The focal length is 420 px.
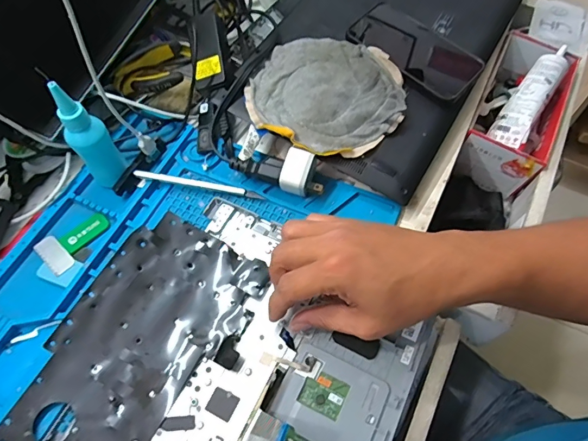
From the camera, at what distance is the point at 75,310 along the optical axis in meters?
0.360

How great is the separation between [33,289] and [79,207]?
0.087 meters

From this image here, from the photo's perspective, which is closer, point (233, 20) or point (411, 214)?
point (411, 214)

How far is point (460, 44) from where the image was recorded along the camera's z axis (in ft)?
1.522

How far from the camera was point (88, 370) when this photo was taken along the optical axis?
34.8 cm

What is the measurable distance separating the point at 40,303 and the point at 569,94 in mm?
606

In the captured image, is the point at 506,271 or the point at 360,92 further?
the point at 360,92

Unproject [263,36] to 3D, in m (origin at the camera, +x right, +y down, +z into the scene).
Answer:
(-0.037, -0.227, 0.520)

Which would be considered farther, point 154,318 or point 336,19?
point 336,19

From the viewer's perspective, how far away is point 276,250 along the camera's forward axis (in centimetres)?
32.9

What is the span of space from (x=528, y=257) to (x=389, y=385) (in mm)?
147

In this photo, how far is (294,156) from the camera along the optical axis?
40.5 centimetres

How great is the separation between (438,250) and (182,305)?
22.2 cm

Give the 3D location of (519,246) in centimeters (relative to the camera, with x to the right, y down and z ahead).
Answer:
(17.0, 2.0, 30.8)

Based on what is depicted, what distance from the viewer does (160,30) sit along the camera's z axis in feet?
1.723

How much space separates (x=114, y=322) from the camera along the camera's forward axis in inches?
14.27

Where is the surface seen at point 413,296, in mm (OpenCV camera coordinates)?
(83, 52, 284)

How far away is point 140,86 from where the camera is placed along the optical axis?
0.468 m

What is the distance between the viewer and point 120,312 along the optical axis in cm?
36.6

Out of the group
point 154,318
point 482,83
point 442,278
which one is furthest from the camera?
point 482,83

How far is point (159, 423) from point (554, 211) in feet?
4.382

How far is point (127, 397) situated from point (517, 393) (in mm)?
437

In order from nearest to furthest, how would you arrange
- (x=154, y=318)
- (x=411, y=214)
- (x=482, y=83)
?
(x=154, y=318) → (x=411, y=214) → (x=482, y=83)
